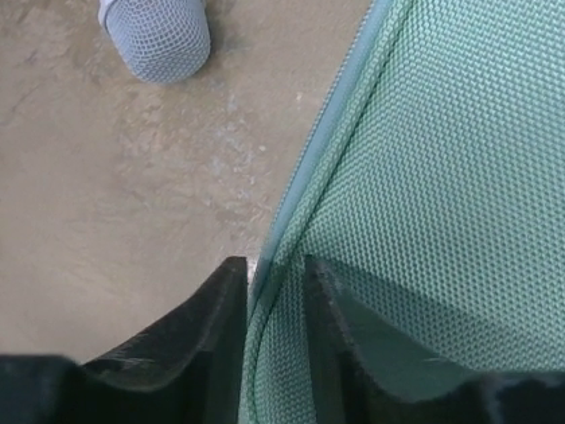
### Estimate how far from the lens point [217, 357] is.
9.7 cm

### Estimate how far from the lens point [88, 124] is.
30.1 cm

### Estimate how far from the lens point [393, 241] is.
13.6 cm

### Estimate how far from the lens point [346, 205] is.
14.3 cm

